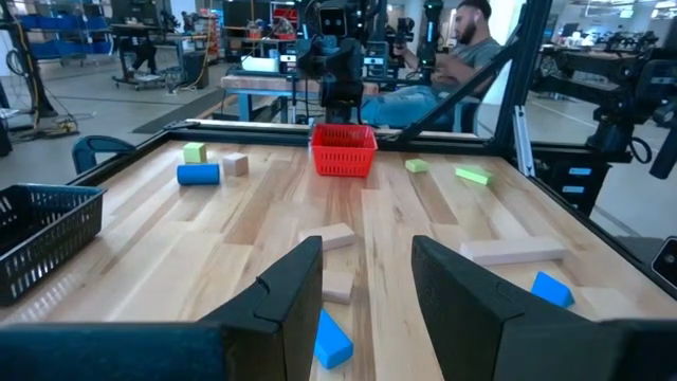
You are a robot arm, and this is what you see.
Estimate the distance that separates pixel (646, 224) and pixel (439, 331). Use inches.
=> roughly 119.1 inches
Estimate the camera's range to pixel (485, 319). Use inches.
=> Around 2.5 inches.
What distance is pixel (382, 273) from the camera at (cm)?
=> Maybe 37.2 centimetres.
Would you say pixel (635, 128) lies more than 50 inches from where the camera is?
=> no
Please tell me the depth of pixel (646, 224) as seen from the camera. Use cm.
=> Its depth is about 230.1 centimetres.
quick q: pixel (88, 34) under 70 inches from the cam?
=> no
